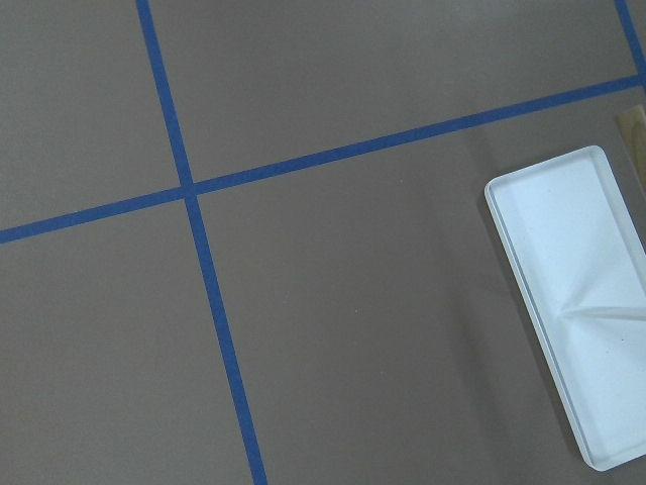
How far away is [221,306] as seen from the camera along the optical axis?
36.7 cm

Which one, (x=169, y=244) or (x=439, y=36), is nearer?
(x=169, y=244)

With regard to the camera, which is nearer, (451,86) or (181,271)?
(181,271)

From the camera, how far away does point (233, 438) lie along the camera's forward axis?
35.7 cm

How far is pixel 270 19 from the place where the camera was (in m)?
0.392

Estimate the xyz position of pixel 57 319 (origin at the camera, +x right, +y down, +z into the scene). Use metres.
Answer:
(-0.204, 0.057, 0.359)

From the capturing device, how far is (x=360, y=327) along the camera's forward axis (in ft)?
1.216

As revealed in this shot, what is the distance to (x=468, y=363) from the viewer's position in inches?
14.64

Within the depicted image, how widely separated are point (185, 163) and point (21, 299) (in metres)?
0.162

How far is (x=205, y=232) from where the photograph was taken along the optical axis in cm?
37.2

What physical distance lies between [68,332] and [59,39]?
0.775 ft

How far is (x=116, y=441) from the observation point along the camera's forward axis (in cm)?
35.2

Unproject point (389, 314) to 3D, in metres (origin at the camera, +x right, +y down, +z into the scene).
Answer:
(0.052, 0.055, 0.373)

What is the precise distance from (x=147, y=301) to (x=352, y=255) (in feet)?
0.538

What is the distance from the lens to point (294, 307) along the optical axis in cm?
37.0

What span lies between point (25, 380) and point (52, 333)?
3.9 centimetres

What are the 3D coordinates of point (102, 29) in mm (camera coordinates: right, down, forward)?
(-181, -176, 383)

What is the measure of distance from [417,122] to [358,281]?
14.0 centimetres

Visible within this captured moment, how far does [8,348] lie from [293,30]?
336 millimetres

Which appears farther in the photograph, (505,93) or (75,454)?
(505,93)

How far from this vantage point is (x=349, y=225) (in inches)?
14.89
